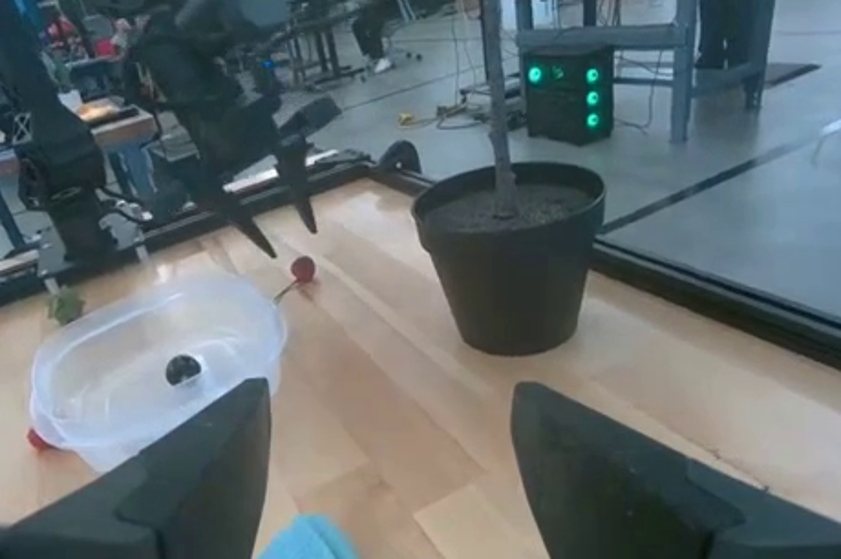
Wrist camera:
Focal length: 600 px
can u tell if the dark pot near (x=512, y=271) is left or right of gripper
Right.
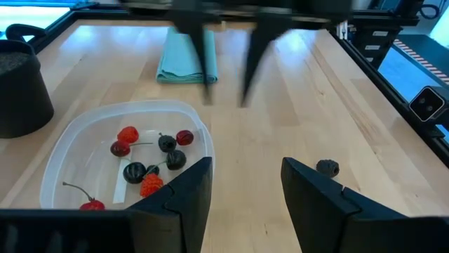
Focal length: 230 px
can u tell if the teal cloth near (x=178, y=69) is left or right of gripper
Left.
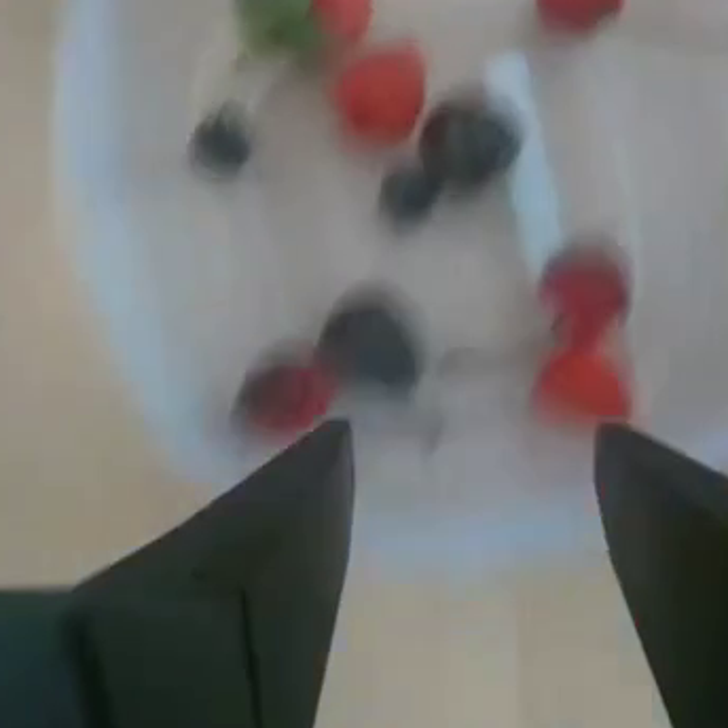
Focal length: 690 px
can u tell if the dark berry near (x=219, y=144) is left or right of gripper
Left.
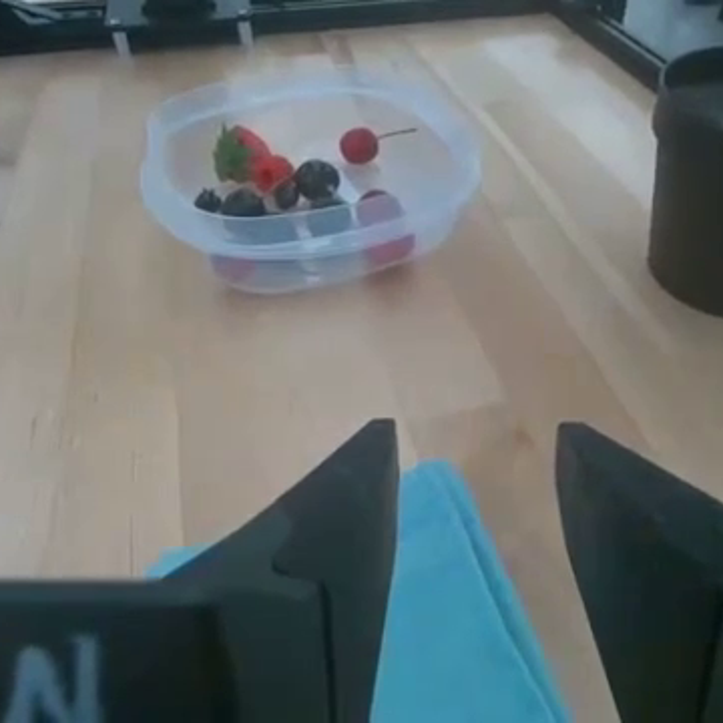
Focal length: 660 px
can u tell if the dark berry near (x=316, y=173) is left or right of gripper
Left.
